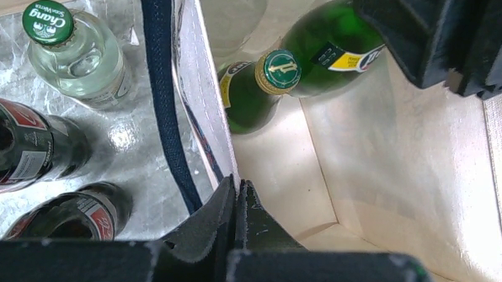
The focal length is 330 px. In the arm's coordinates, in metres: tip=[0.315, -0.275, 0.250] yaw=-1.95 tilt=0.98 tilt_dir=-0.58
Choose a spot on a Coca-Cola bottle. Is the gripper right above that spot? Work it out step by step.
Coca-Cola bottle: pixel (32, 146)
Going straight down, the gripper lands at: (192, 176)
Offset right in the image ≈ -0.111 m
Offset up in the image ≈ 0.020 m
Image right, in the arm's axes = (cos(yaw), sin(yaw)) = (cos(-1.95), sin(-1.95)) = (-0.370, -0.929)
Image up, in the arm's axes = (-sin(yaw), cos(yaw)) = (0.929, -0.370)
Move = offset right × image right + offset up × image up = -0.111 × (-0.370, -0.929) + 0.020 × (0.929, -0.370) = (0.060, 0.096) m
Goal = tip + move = (0.315, -0.275) + (0.060, 0.096) = (0.375, -0.179) m
Distance to move = √(0.060² + 0.096²) = 0.113 m
Lined up (within 0.02 m)? 0.113 ≥ 0.02, so no
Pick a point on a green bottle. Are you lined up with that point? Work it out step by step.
Green bottle: pixel (333, 45)
Going straight down, the gripper lands at: (192, 176)
Offset right in the image ≈ 0.078 m
Offset up in the image ≈ 0.093 m
Image right, in the arm's axes = (cos(yaw), sin(yaw)) = (cos(-1.95), sin(-1.95)) = (-0.370, -0.929)
Image up, in the arm's axes = (-sin(yaw), cos(yaw)) = (0.929, -0.370)
Move = offset right × image right + offset up × image up = 0.078 × (-0.370, -0.929) + 0.093 × (0.929, -0.370) = (0.058, -0.107) m
Goal = tip + move = (0.315, -0.275) + (0.058, -0.107) = (0.373, -0.382) m
Distance to move = √(0.058² + (-0.107)²) = 0.122 m
Lined up (within 0.02 m)? 0.122 ≥ 0.02, so no
